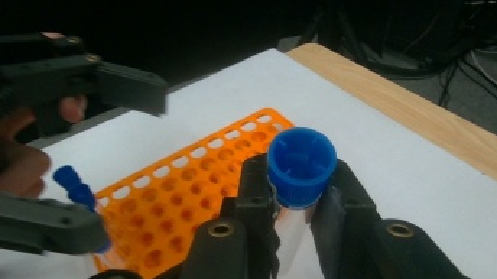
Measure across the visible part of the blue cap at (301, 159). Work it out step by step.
Physical size ≈ 2.3 cm
Edges: (301, 127), (301, 207)
Apparent size = 207 − 127 = 80 px
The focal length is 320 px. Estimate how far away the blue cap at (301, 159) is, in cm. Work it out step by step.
Depth = focal length × physical size / apparent size = 320 × 2.3 / 80 = 9.2 cm
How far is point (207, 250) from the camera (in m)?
0.063
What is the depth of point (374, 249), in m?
0.069
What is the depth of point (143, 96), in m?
0.191
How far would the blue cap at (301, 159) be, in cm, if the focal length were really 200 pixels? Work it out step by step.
Depth = focal length × physical size / apparent size = 200 × 2.3 / 80 = 5.7 cm
